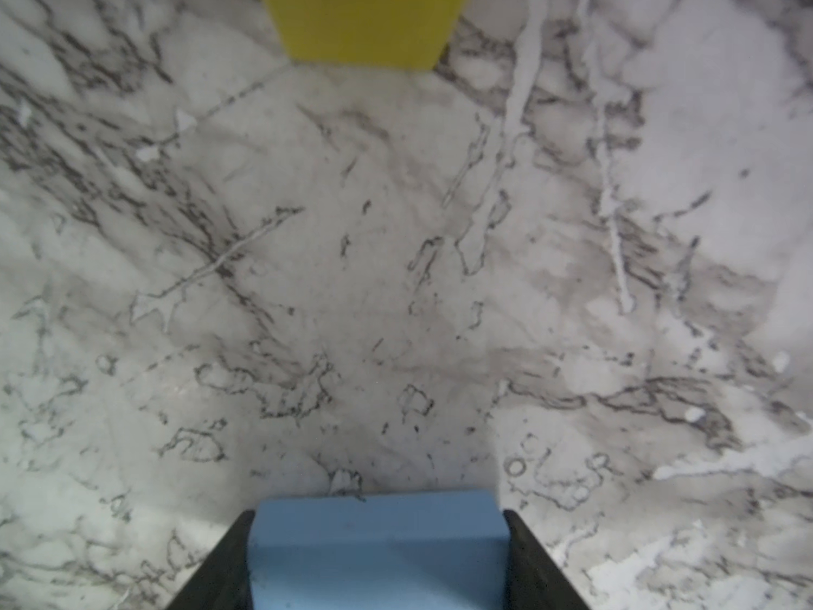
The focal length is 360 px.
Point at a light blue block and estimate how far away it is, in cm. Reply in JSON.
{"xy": [375, 567], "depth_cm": 8.2}
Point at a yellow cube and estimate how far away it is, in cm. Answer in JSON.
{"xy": [346, 20], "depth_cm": 5.6}
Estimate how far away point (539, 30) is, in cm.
7.3
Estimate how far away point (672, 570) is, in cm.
10.8
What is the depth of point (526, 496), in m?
0.100
